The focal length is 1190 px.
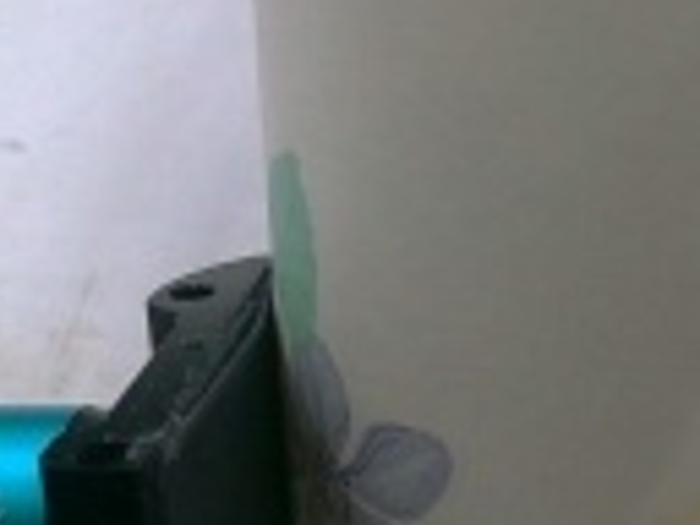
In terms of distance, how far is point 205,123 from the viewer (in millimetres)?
265

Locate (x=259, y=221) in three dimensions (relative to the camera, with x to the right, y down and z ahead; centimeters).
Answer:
(-1.7, -0.8, 24.6)

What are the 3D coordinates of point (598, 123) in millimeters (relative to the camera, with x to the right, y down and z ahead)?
(14, -8, 66)

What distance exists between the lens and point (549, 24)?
2.55 inches

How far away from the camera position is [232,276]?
101 mm

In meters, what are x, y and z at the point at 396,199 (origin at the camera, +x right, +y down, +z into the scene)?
(0.003, -0.004, 0.073)

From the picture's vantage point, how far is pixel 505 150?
68 millimetres

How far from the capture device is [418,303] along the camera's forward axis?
7.4cm

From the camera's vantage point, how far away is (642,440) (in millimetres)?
71

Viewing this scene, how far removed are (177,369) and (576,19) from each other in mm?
38

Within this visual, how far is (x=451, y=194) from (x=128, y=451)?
2.5 centimetres

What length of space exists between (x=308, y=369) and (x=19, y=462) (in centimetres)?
2.0

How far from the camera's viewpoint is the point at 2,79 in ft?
0.897

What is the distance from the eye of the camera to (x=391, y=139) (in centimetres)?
7.2

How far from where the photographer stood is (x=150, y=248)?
0.242 metres

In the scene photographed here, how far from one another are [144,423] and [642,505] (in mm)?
32
